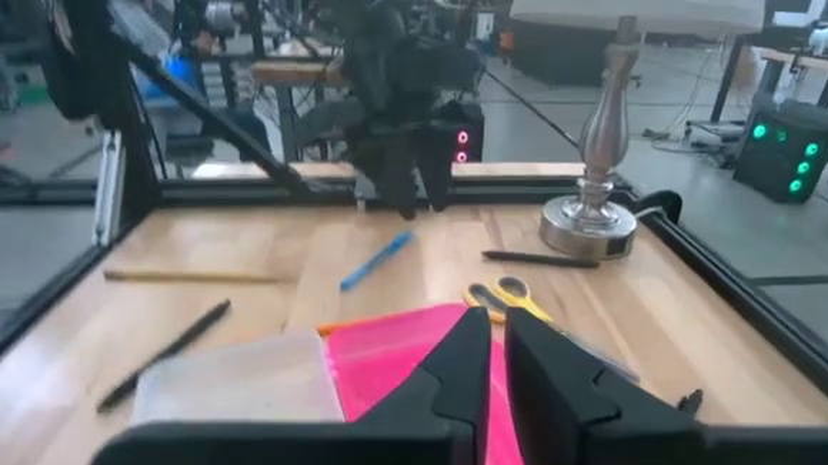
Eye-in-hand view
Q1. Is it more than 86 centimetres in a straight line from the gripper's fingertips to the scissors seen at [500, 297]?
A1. no

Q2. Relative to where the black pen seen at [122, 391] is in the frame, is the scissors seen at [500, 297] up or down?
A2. up

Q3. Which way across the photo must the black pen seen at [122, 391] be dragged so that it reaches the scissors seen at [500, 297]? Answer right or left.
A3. right

